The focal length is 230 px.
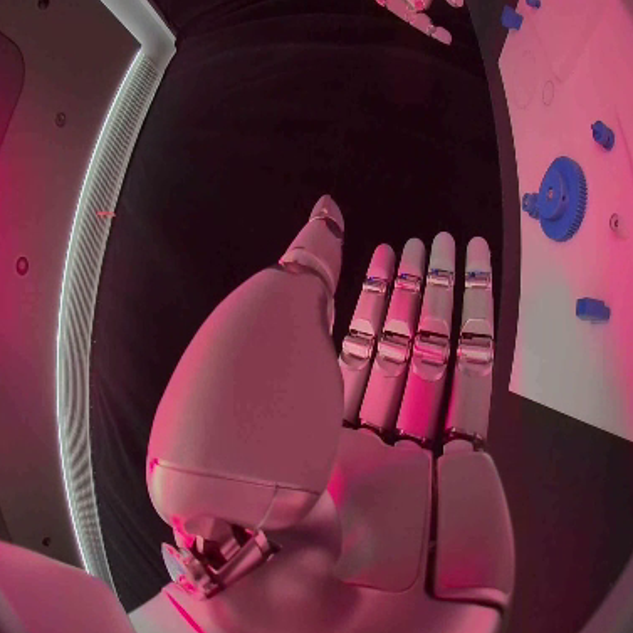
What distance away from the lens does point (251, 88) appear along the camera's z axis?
67.0 cm

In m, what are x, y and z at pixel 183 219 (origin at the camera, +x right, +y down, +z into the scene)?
(-0.463, -0.266, 0.693)

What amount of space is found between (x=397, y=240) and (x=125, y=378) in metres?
1.047

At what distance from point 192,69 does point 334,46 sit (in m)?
0.747

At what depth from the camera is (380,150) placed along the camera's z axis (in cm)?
54.6

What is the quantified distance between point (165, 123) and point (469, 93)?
1.242 metres

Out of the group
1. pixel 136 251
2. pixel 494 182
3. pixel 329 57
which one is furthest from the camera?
pixel 136 251

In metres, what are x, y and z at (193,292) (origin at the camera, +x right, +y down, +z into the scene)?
(-0.384, -0.055, 0.659)

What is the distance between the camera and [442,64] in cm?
51.0

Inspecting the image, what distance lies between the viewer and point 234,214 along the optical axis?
64.2 centimetres

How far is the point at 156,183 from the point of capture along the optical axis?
2.457 ft

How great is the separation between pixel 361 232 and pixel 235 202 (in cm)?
38.9

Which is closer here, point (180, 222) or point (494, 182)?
point (494, 182)

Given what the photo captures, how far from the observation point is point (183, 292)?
26.36 inches

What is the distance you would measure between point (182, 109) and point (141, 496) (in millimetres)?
1342

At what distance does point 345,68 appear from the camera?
587mm

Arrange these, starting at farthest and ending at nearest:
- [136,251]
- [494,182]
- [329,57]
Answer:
[136,251] → [329,57] → [494,182]

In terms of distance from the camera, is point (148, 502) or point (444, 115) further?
point (148, 502)

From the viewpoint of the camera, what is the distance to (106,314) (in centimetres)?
78.1

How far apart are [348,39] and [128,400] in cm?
140.2

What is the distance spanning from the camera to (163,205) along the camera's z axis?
72.6cm

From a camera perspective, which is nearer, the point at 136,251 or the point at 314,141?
the point at 314,141

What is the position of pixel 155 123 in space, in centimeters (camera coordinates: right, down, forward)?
(-80.0, -75.1, 79.9)
